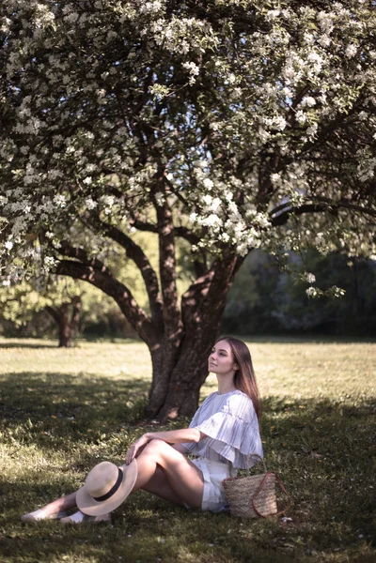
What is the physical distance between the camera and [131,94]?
8.42 m

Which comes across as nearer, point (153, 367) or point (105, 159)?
point (105, 159)

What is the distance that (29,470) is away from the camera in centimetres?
652

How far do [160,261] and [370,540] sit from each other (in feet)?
19.5

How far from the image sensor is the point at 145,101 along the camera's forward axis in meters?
8.40

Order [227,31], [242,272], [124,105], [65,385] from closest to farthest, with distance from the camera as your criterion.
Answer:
[227,31] < [124,105] < [65,385] < [242,272]

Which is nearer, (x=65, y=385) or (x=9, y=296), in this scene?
(x=65, y=385)

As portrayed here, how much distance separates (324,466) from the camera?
676cm

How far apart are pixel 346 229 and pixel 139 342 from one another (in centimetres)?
2883

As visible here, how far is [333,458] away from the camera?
23.3 ft

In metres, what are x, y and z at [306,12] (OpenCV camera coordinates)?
(1.28, -2.90, 6.78)

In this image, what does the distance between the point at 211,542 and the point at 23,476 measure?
255 cm

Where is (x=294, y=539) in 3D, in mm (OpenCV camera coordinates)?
(780, 1887, 4605)

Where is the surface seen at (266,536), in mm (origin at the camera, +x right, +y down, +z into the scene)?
(576, 1873, 4621)

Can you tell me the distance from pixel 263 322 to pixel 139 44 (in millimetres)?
43539

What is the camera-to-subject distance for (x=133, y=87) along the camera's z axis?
8156 mm

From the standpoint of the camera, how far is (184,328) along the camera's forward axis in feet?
31.9

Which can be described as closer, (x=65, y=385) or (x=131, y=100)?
(x=131, y=100)

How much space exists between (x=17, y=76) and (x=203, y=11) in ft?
7.70

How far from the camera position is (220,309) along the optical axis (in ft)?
31.7

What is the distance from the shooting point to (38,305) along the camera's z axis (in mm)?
24547

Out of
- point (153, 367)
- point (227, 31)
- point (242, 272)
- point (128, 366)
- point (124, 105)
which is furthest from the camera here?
point (242, 272)

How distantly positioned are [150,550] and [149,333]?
5723 mm
